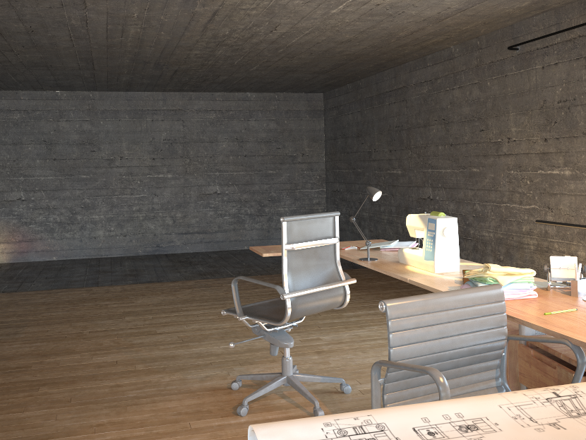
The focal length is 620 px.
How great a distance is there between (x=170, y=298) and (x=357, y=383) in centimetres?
293

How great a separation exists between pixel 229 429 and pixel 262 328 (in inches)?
21.0

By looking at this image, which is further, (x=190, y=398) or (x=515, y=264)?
(x=515, y=264)

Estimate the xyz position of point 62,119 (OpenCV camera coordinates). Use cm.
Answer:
(-355, -154, 939)

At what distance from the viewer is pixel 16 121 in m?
9.20

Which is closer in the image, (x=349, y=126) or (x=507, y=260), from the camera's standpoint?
(x=507, y=260)

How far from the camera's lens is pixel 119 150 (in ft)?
31.7

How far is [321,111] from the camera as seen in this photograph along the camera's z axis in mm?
10576

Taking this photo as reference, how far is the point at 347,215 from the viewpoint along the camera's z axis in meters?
9.77

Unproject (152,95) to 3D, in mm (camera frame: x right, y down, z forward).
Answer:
(-2250, -1979, 9745)

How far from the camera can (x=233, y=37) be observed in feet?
19.0

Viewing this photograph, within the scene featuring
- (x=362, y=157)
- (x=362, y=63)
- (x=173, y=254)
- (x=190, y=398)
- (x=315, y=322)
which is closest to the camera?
(x=190, y=398)

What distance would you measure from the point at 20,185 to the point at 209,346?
6108mm

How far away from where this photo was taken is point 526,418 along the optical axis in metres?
1.33

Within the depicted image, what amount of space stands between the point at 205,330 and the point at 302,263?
1.95m

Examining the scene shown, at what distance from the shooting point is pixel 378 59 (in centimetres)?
731

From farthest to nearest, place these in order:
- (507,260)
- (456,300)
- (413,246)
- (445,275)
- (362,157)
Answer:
(362,157)
(507,260)
(413,246)
(445,275)
(456,300)

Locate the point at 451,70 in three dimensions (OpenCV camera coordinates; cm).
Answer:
(171, -160, 665)

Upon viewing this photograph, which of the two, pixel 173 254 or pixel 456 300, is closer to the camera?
pixel 456 300

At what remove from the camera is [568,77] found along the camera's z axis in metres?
5.00

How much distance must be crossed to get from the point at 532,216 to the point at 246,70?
402 cm

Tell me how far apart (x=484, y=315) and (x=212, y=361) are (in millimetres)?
2485

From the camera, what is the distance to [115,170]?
9678 millimetres
